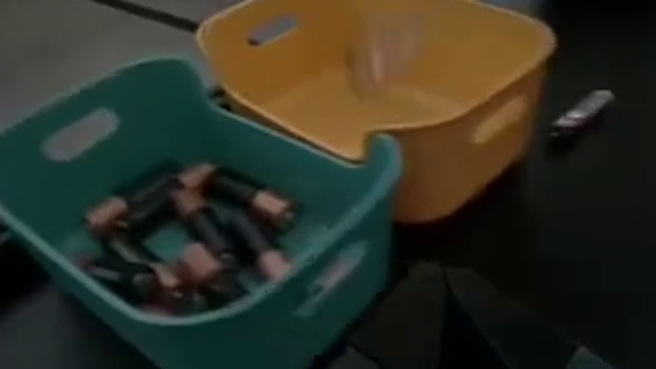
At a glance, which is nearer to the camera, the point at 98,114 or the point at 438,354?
the point at 438,354

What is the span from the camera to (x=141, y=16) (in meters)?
2.67

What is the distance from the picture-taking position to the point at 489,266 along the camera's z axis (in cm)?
24.6

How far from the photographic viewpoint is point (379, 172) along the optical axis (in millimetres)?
226

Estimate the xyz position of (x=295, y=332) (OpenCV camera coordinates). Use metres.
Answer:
(-0.010, 0.046, 0.197)

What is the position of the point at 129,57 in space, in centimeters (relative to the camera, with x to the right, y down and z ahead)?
(-72.0, -46.5, 237.5)

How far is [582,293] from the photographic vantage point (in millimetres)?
228

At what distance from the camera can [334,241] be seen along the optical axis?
0.600 feet

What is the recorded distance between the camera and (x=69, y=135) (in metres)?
0.29

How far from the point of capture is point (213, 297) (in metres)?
0.24

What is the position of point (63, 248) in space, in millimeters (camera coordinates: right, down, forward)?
(-114, 28, 283)

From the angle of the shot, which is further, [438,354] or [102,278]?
[102,278]

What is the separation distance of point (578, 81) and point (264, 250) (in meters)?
0.20

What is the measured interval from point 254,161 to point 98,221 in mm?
72

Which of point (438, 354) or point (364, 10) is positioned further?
point (364, 10)

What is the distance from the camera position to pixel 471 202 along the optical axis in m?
0.28

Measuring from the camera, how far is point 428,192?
0.815 feet

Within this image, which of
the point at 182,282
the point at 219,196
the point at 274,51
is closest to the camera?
the point at 182,282

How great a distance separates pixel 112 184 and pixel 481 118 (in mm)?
170

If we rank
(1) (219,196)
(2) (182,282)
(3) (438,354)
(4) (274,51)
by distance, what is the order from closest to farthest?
(3) (438,354)
(2) (182,282)
(1) (219,196)
(4) (274,51)

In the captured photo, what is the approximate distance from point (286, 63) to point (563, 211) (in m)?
0.17

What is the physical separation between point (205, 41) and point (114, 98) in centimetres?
5.2

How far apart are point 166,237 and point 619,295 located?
188 millimetres
